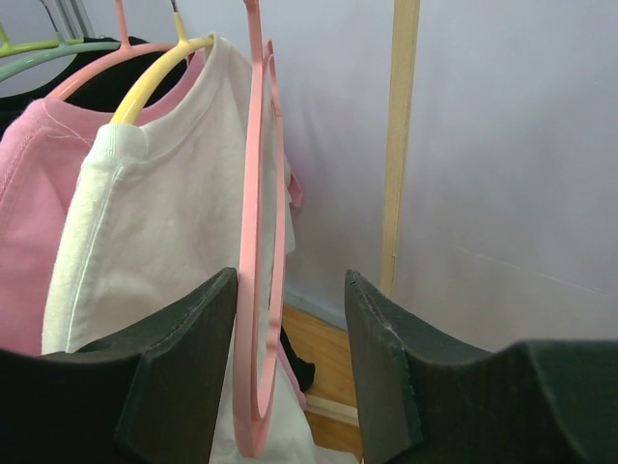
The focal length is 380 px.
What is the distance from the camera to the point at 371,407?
8.9cm

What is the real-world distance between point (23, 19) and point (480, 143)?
2.531 ft

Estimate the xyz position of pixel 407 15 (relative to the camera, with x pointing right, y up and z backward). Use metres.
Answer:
(0.055, 0.117, -0.204)

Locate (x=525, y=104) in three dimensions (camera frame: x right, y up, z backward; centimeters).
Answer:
(21.0, 11.9, -35.5)

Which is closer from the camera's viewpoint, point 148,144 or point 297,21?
point 148,144

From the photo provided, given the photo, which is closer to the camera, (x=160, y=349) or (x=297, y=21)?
(x=160, y=349)

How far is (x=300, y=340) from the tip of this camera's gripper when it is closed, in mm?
560

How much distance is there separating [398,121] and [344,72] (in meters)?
0.24

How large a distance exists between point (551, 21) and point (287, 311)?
1.945 ft

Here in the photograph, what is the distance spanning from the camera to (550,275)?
434 millimetres

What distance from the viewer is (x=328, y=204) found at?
1.910ft

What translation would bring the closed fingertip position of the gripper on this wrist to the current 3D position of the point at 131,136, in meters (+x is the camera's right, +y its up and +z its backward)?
(-0.080, 0.066, -0.037)

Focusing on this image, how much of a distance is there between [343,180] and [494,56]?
0.25m

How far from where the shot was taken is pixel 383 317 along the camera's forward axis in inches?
3.70

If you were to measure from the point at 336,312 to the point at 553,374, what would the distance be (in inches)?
27.80

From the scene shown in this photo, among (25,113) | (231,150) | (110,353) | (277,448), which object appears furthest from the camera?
(277,448)

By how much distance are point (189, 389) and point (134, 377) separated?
3.1 cm

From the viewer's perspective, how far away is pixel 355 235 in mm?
585

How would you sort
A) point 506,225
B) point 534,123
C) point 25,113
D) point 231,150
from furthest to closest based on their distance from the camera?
1. point 506,225
2. point 534,123
3. point 231,150
4. point 25,113

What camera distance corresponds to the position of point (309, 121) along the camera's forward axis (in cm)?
51.9

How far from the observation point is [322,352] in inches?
25.85

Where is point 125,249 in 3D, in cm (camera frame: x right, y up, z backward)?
(-9.7, -1.1, -20.1)

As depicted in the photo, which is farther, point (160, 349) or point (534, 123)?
point (534, 123)

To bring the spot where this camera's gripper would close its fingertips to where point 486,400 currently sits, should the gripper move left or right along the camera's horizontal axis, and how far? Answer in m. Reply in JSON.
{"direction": "right", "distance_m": 0.026}

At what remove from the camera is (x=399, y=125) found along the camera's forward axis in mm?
245

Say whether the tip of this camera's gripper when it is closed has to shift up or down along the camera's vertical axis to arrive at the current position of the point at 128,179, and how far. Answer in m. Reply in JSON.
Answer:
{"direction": "up", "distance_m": 0.045}

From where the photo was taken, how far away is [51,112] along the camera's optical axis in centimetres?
21.1
